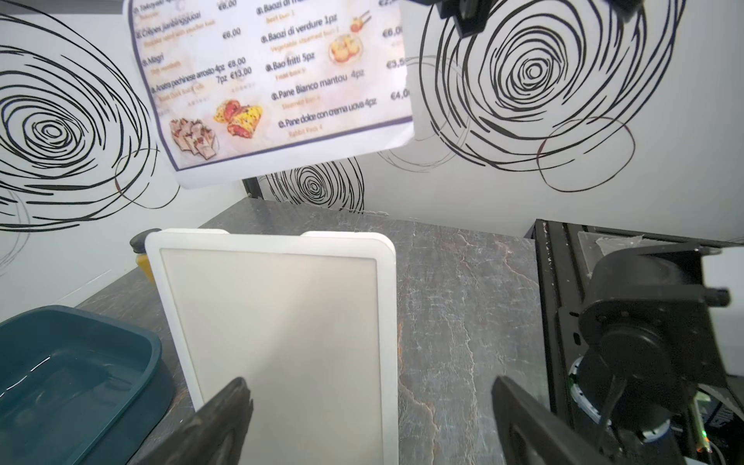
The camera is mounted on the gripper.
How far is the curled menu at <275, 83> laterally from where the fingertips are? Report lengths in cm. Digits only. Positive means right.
-4.4
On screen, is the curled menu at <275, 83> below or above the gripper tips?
above
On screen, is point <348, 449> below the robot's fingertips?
yes
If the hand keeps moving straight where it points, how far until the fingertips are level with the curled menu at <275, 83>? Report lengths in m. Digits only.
0.074
